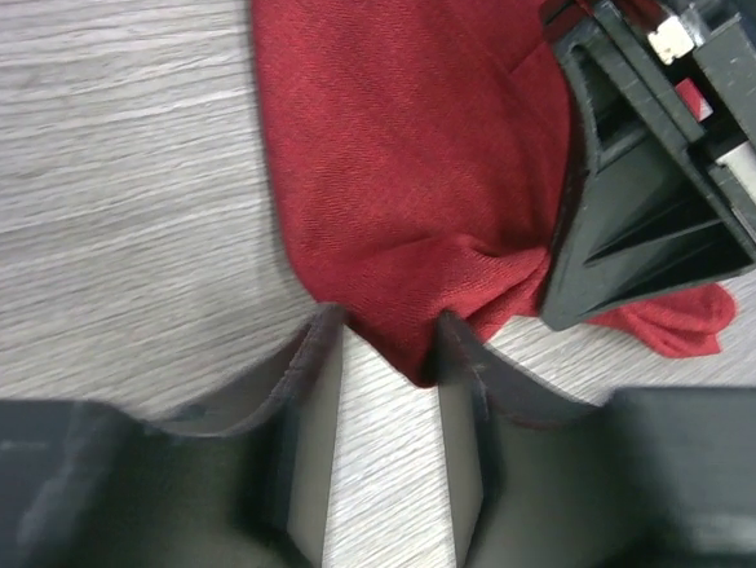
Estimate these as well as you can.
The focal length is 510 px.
whats the distance gripper tips -> the cloth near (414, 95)
[A] 0.10 m
[B] 0.18 m
[C] 0.34 m
[D] 0.05 m
-> [A]
